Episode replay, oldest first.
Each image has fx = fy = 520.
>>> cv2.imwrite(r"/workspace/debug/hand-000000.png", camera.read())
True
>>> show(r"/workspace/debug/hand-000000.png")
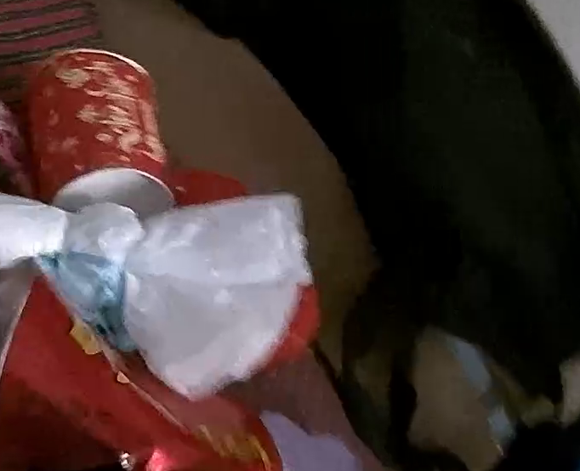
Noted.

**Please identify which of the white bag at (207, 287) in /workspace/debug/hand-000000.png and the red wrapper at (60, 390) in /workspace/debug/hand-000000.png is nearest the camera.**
red wrapper

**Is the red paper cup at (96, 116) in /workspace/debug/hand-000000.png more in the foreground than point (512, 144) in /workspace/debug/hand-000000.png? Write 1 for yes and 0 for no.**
1

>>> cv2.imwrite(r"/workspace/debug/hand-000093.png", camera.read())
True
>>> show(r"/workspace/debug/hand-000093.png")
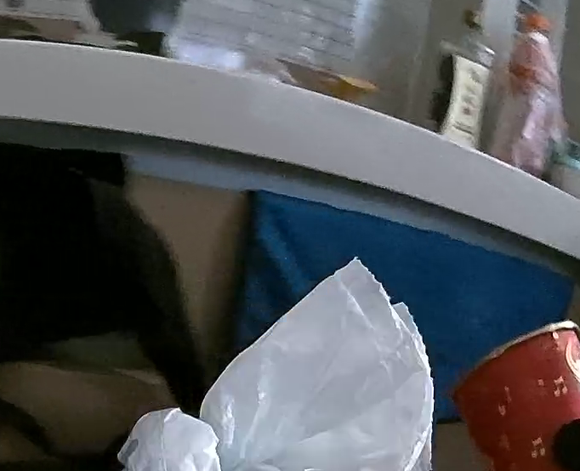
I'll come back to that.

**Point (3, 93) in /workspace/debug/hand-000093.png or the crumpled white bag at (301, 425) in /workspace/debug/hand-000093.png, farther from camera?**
point (3, 93) in /workspace/debug/hand-000093.png

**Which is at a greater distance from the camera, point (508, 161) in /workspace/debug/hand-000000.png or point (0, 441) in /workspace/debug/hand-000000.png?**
point (508, 161) in /workspace/debug/hand-000000.png

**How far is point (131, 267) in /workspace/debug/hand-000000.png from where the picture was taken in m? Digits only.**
0.167

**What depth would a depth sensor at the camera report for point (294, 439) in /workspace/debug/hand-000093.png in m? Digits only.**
0.120

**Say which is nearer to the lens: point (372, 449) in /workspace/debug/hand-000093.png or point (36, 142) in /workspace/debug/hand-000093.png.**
point (372, 449) in /workspace/debug/hand-000093.png

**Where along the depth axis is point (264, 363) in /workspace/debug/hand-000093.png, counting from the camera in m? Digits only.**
0.130

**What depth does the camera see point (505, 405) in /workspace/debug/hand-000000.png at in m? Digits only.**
0.423

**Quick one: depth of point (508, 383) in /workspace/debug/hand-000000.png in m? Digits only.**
0.414

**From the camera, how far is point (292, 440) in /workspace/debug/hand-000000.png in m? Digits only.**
0.231

